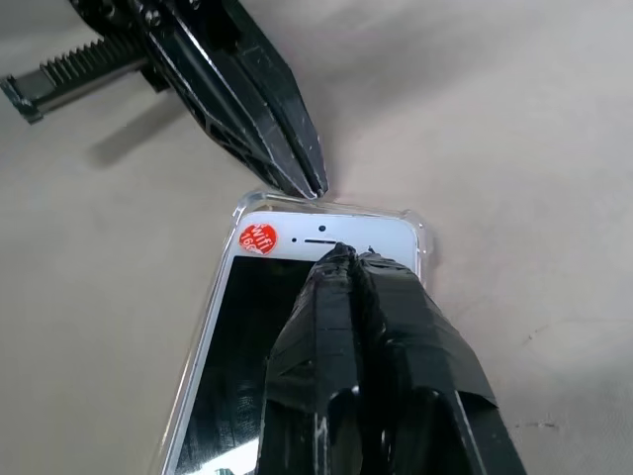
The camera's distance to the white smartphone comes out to 11.1 centimetres.
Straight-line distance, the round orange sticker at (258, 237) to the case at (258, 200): 1.7 centimetres.
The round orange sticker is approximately 1.1 centimetres in width.
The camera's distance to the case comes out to 12.4 centimetres.
